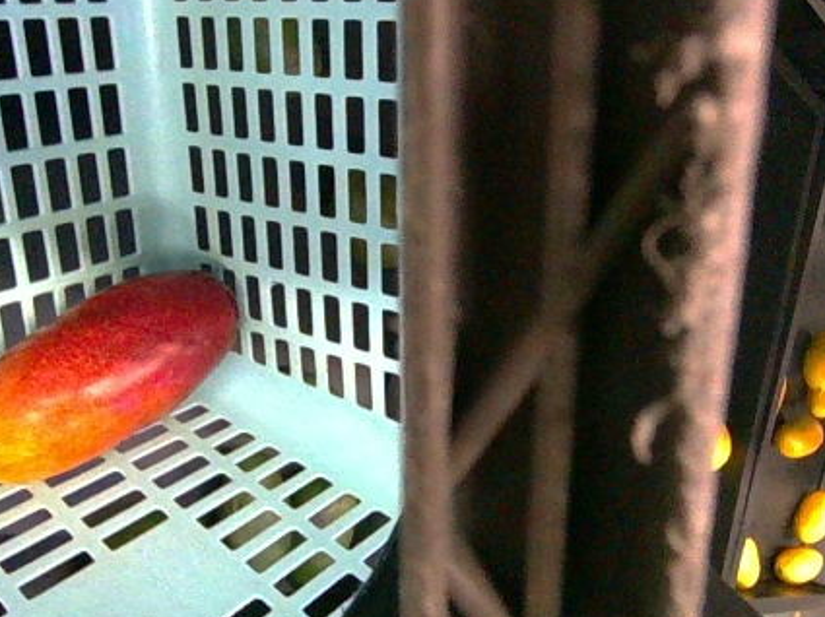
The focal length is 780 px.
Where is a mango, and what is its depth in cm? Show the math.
Location: (92, 377)
Edge pixels: (57, 321), (130, 435)
Size in the image = sqrt((130 - 57)**2 + (435 - 321)**2) = 135 px
Real size ~ 5.0 cm
Distance from the camera = focal length * real size / size in the image = 780 * 5.0 / 135 = 28.9 cm
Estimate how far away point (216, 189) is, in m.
0.324
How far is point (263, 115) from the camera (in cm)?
29.4
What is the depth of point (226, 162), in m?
0.314
